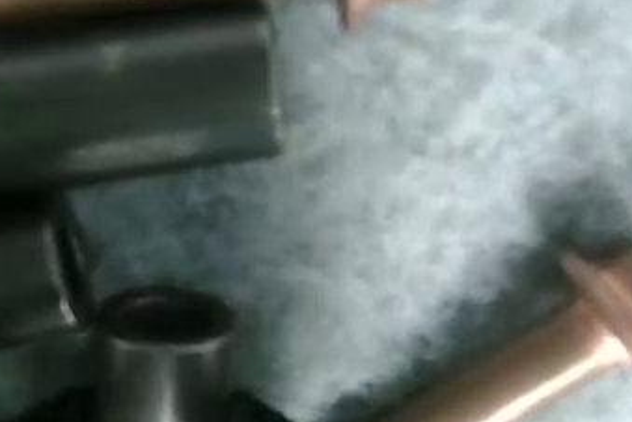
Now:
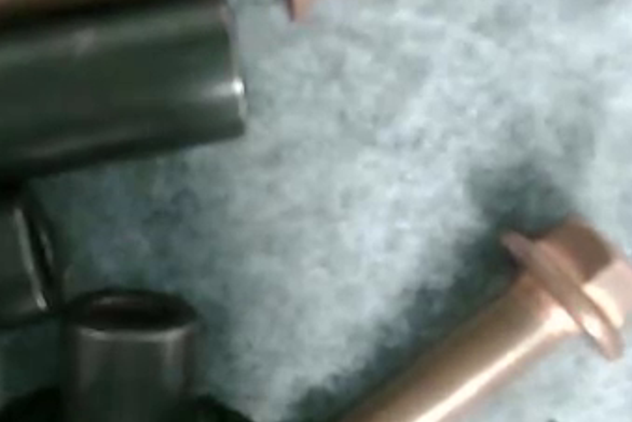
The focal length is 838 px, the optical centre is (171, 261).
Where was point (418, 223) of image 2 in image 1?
[465, 235]
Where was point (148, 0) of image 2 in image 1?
[187, 7]
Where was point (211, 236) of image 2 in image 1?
[246, 242]
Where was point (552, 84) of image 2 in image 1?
[623, 95]
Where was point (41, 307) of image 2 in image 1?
[70, 322]
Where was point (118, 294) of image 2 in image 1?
[150, 294]
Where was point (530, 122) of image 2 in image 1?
[594, 134]
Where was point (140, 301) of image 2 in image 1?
[173, 302]
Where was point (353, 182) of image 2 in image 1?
[399, 192]
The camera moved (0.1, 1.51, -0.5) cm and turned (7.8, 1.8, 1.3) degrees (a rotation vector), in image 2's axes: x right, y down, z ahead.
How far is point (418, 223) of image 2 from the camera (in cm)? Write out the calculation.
Same point in image 1: (465, 235)
Lens distortion: small
With the camera's turn undone = (465, 235) rotated by (-7.8, -1.8, -1.3) degrees = (438, 343)
Parallax in y = 343 - 223 = 120 px
Pixels from centre = 343 - 261 = 82 px
Depth = (focal length · move down - pixels from centre · move ahead) / parallax = (838 · 1.51 - 82 · (-0.5)) / 120 = (1265.38 - (-41)) / 120 = 1306.38 / 120 = 10.9 cm
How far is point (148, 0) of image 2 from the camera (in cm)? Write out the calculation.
Same point in image 1: (187, 7)
Lens distortion: small
With the camera's turn undone = (187, 7) rotated by (-7.8, -1.8, -1.3) degrees = (156, 127)
Parallax in y = 127 - 0 = 127 px
Pixels from centre = 127 - 261 = -134 px
Depth = (focal length · move down - pixels from centre · move ahead) / parallax = (838 · 1.51 - (-134) · (-0.5)) / 127 = (1265.38 - 67) / 127 = 1198.38 / 127 = 9.4 cm
